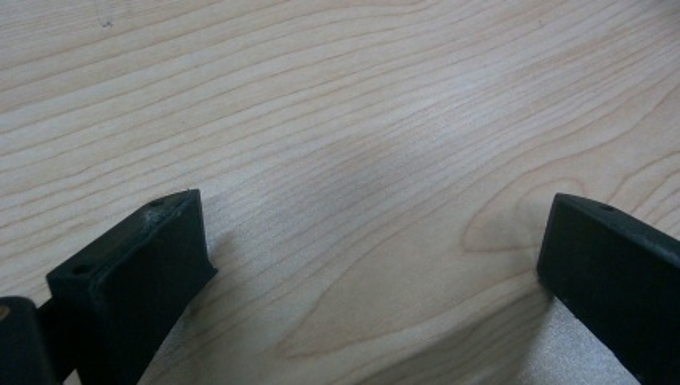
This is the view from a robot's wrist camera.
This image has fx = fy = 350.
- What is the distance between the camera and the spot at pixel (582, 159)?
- Estimated at 11.2 centimetres.
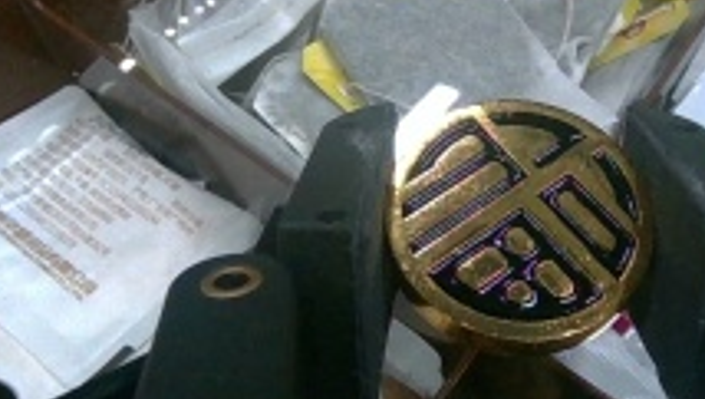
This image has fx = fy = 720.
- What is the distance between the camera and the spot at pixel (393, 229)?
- Estimated at 8.3 centimetres.
